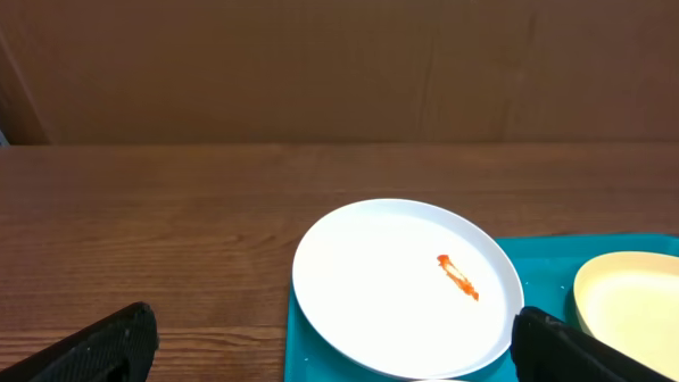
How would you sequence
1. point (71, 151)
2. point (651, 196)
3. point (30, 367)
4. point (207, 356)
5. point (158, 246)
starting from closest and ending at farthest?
1. point (30, 367)
2. point (207, 356)
3. point (158, 246)
4. point (651, 196)
5. point (71, 151)

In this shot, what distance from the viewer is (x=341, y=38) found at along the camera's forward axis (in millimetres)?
528

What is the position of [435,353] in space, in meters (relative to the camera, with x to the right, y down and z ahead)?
(0.070, 0.118, 0.269)

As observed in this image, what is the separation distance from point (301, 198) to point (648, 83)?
579 millimetres

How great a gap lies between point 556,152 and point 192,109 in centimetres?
58.2

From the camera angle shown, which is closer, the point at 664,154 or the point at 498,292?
the point at 498,292

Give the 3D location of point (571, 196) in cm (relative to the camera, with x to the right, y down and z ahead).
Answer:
(29.8, 0.7, 47.4)

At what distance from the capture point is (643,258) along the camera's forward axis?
33.5 cm

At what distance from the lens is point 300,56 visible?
541 mm

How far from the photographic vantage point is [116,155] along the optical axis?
55.8cm

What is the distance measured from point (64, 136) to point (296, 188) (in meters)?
0.43

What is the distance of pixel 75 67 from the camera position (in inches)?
21.34

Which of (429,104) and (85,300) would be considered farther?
(429,104)

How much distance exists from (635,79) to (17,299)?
83.4cm

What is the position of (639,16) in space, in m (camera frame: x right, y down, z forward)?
(0.431, -0.251, 0.531)

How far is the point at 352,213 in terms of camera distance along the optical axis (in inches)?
14.30

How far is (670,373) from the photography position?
25.9cm

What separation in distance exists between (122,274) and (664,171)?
71.8 centimetres

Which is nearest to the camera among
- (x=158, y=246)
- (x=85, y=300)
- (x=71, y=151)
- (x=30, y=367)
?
(x=30, y=367)

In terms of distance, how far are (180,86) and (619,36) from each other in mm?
660

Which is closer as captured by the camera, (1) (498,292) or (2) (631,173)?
(1) (498,292)

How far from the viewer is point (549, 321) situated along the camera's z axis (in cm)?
8.3

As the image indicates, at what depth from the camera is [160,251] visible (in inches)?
14.54
